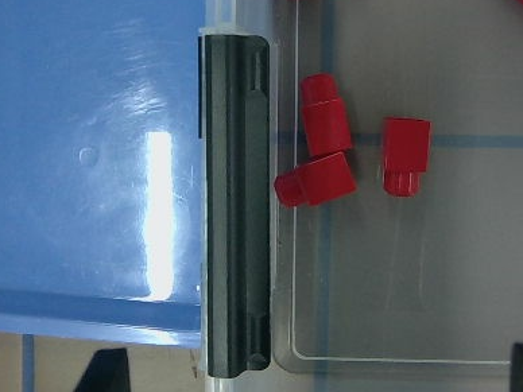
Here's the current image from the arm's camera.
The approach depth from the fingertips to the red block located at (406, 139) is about 30 centimeters.
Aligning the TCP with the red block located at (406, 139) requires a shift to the right.
